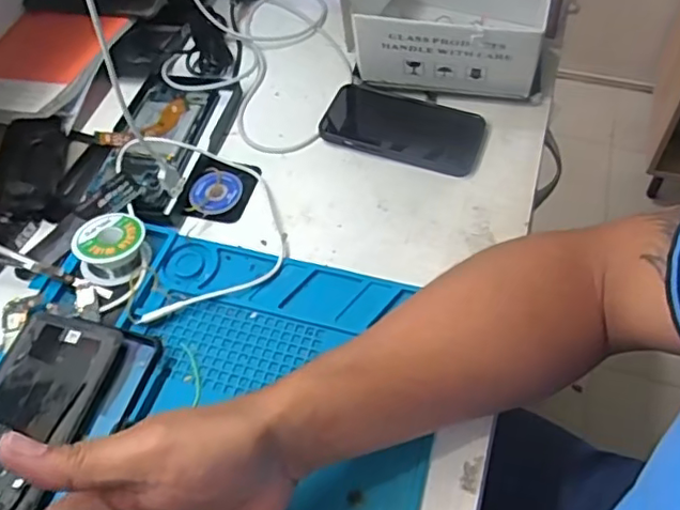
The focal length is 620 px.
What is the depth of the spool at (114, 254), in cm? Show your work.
Edges: (70, 249), (148, 249)
Actual size ≈ 6.2 cm
Apparent size = 148 - 70 = 78 px
Depth = focal length * actual size / apparent size = 620 * 6.2 / 78 = 49.3 cm
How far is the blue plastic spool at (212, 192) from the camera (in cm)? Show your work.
Edges: (188, 192), (242, 192)
Actual size ≈ 4.8 cm
Apparent size = 242 - 188 = 54 px
Depth = focal length * actual size / apparent size = 620 * 4.8 / 54 = 55.1 cm
